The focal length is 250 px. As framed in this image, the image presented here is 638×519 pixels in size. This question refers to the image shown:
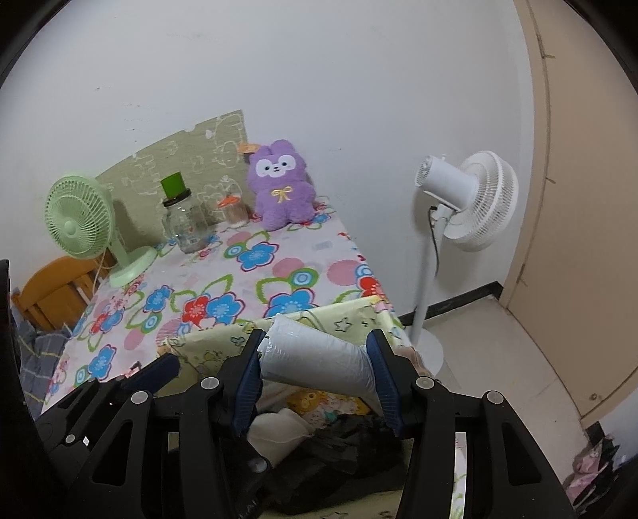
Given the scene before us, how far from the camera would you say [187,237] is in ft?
1.641

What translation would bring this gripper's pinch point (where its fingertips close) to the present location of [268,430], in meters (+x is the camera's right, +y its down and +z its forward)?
(-0.032, 0.063, 0.001)

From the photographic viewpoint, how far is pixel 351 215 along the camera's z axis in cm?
71.3

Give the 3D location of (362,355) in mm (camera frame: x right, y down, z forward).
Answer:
(21, 38, 108)

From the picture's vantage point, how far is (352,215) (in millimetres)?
711

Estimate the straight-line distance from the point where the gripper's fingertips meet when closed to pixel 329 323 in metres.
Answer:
0.061

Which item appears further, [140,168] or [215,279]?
[140,168]

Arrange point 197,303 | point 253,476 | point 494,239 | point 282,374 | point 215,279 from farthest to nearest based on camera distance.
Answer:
point 494,239 → point 215,279 → point 197,303 → point 282,374 → point 253,476

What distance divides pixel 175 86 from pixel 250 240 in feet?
1.506

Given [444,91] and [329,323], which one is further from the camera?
[444,91]

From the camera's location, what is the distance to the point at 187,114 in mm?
455

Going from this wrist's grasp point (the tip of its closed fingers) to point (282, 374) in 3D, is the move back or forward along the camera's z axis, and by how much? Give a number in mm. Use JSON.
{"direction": "back", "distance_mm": 30}

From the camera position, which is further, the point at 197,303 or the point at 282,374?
the point at 197,303

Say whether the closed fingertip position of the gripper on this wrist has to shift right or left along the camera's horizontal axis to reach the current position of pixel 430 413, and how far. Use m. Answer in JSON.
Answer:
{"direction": "right", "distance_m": 0.034}

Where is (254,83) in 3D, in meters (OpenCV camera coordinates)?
(-0.151, -0.460, 0.450)

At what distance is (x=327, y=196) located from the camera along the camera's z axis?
2.173 ft

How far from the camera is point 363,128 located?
0.564 m

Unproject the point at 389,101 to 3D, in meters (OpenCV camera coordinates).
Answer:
(0.196, -0.465, 0.523)

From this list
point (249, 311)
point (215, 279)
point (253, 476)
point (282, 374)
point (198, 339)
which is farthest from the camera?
point (215, 279)

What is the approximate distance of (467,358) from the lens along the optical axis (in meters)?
0.906

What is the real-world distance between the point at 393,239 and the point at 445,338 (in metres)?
0.595

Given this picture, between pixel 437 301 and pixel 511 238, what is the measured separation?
0.489 meters

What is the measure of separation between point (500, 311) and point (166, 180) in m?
1.499

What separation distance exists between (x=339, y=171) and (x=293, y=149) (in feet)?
0.496

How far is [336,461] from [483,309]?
1307 mm

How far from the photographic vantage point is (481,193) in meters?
0.478

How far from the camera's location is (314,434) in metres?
0.140
